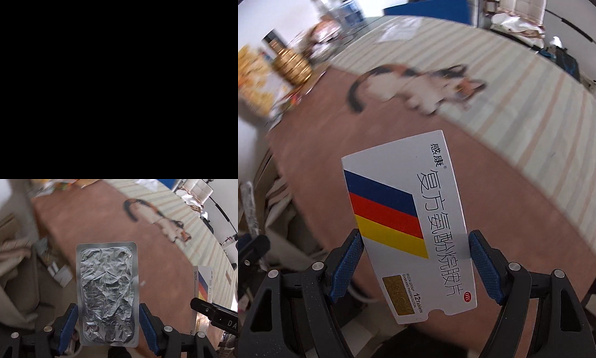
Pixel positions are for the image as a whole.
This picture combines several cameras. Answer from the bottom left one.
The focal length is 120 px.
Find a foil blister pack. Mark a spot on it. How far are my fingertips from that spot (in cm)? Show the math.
Where the fingertips would meet: at (106, 304), depth ≈ 13.1 cm
Foil blister pack: at (107, 295), depth ≈ 12.2 cm
Forward = object depth - fingertip depth = 12.2 - 13.1 = -0.9 cm
Right of the fingertips ≈ 0.1 cm
Down from the fingertips ≈ -1.1 cm
Straight-line distance = √(forward² + right² + down²) = √((-0.9)² + 0.1² + (-1.1)²) = 1.4 cm
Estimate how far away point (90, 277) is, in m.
0.12
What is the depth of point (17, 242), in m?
0.46
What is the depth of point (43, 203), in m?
0.33
